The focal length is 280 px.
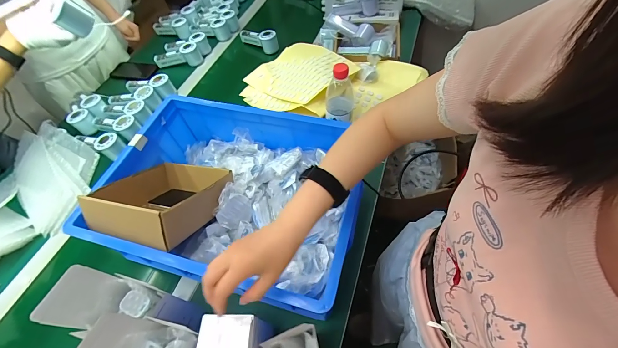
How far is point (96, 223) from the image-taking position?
18.73 inches

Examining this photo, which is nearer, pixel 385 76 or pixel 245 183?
pixel 245 183

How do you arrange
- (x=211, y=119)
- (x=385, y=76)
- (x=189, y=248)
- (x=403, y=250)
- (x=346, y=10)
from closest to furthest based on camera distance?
(x=403, y=250) < (x=189, y=248) < (x=211, y=119) < (x=385, y=76) < (x=346, y=10)

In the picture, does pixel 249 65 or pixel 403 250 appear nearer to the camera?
pixel 403 250

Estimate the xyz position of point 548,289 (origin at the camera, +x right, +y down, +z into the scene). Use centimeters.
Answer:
(15.4, 7.4, 17.9)

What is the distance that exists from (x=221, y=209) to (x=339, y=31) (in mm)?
674

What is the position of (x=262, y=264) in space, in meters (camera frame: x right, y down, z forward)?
(-0.051, 0.099, 0.306)

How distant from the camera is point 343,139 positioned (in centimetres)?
38.0

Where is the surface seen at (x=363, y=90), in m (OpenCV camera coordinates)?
(0.142, -0.219, 0.731)

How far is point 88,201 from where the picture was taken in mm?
466

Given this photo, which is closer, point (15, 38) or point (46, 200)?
point (15, 38)

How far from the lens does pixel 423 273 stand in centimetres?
38.5

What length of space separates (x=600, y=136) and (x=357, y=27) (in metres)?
0.821

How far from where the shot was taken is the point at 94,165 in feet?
2.233

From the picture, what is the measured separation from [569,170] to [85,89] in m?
1.169

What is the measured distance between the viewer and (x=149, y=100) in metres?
0.810

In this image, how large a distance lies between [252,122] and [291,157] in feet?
0.379

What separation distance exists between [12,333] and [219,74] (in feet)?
3.043

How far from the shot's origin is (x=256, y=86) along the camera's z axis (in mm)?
781

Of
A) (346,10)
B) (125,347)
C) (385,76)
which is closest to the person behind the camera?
(125,347)

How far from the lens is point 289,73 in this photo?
0.767m

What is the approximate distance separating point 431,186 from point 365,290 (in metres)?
0.541

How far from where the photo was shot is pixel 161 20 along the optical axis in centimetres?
109.9
